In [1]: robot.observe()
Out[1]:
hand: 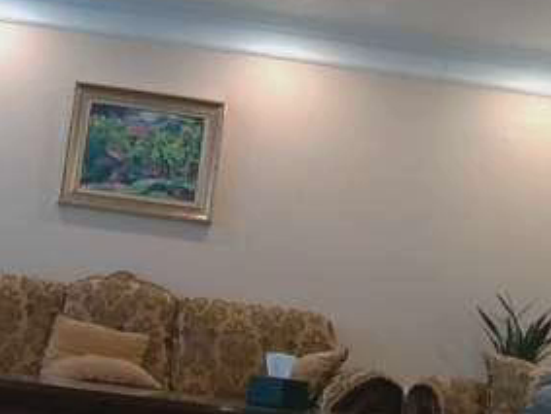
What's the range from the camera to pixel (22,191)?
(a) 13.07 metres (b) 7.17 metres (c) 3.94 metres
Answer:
c
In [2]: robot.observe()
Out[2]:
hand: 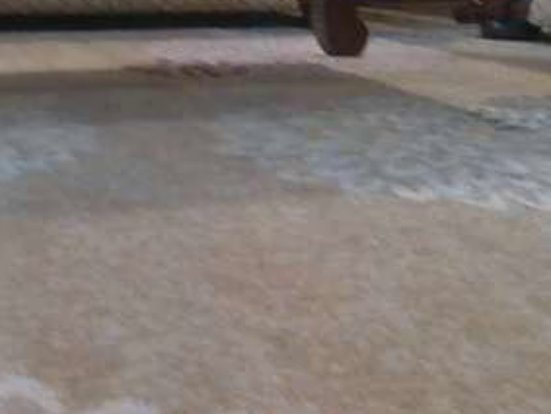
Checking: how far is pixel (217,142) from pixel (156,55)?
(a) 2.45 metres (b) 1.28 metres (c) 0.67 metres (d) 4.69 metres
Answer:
c
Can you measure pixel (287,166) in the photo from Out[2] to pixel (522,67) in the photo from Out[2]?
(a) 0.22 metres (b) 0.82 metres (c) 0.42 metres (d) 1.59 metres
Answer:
b
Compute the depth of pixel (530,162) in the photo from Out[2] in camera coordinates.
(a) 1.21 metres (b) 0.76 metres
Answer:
b
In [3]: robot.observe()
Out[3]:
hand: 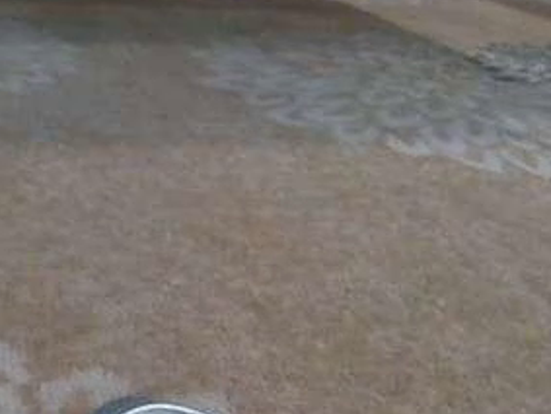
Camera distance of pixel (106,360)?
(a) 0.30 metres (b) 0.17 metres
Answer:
a
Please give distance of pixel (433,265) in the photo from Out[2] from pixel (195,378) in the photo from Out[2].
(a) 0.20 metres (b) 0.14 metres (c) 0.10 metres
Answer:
a
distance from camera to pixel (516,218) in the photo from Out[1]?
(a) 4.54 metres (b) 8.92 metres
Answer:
a
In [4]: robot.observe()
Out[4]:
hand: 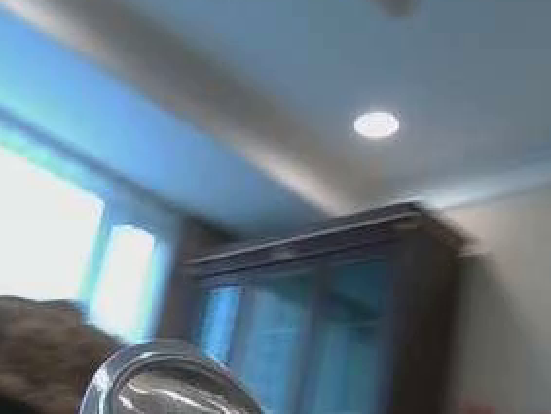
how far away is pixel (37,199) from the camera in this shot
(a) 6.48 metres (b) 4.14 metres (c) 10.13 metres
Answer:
b
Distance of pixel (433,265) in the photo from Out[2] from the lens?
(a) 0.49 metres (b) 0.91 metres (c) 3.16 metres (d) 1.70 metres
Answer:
a
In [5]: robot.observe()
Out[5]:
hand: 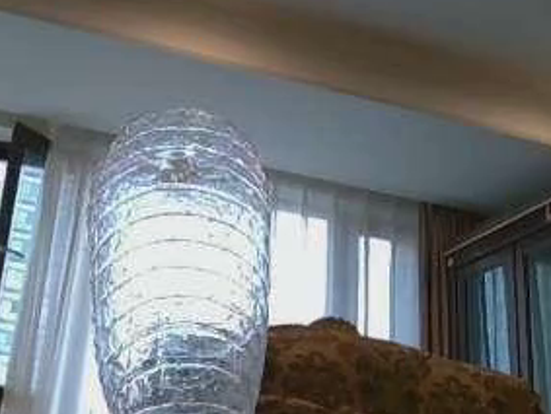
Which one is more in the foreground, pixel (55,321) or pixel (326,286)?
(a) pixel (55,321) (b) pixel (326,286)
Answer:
a
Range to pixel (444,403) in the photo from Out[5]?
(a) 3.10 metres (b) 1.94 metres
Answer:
b
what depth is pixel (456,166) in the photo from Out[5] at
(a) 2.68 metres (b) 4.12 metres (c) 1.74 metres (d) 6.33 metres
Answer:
b
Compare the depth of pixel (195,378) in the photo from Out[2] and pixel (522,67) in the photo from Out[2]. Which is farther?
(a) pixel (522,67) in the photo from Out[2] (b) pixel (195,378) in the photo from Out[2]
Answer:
a
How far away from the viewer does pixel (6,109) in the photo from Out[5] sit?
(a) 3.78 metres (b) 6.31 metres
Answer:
a
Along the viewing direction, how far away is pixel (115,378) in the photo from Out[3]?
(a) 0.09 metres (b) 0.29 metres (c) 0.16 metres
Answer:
b
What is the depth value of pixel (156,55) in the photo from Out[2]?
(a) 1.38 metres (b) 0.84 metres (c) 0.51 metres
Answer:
a
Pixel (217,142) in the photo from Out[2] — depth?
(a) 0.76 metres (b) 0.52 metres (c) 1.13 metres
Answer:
a
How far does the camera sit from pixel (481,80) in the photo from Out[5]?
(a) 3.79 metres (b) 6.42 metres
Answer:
a
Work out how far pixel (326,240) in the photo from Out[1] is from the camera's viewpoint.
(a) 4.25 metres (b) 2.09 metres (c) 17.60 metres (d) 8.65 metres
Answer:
a
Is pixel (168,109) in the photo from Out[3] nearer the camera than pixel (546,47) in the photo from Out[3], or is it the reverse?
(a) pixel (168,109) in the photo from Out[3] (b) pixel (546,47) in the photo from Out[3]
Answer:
a
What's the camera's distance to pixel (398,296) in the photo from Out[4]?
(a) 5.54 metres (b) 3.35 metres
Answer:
b
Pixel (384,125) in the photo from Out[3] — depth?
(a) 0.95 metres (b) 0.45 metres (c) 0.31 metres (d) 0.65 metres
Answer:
d
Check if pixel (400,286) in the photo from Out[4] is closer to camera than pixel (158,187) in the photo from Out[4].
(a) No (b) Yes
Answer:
b
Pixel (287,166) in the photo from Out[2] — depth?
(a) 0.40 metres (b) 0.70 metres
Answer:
b
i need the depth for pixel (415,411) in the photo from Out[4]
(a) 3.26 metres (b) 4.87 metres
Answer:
a
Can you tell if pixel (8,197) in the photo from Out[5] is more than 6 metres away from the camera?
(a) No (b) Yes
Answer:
a
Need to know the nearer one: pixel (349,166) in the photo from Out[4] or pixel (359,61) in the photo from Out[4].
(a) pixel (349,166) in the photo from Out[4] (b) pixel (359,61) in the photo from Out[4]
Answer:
b
